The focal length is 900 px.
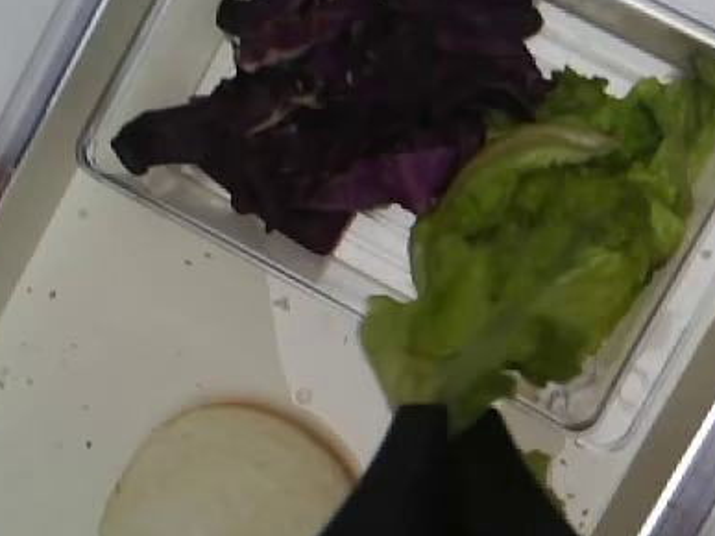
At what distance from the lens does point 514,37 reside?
30.4cm

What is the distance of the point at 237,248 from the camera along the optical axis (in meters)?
0.34

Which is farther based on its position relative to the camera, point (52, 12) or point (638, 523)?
point (52, 12)

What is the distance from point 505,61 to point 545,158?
3.6 centimetres

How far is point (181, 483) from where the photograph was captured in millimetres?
341

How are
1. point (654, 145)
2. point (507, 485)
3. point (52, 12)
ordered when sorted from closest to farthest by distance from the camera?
point (507, 485) → point (654, 145) → point (52, 12)

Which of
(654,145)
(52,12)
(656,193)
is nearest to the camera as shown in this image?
(656,193)

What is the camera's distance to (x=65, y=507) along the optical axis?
363mm

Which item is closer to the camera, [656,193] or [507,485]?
[507,485]

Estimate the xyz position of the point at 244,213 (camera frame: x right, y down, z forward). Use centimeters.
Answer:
(-4.0, -2.0, 32.7)

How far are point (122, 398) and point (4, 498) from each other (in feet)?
0.20

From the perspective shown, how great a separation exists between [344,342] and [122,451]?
9.5cm

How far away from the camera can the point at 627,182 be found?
28.1 cm

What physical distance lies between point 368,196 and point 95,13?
0.385 feet

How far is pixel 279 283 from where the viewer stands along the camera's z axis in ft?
1.13

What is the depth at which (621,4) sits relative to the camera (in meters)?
0.29

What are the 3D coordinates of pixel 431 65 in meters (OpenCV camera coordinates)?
(0.024, -0.067, 0.294)

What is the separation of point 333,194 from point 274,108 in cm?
3.6

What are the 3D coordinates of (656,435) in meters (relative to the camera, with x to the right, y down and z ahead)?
(0.107, 0.060, 0.316)

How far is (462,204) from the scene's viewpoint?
301mm

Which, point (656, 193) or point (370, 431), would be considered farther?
point (370, 431)

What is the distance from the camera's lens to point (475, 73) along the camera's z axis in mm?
291

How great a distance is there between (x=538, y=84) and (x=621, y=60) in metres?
0.03
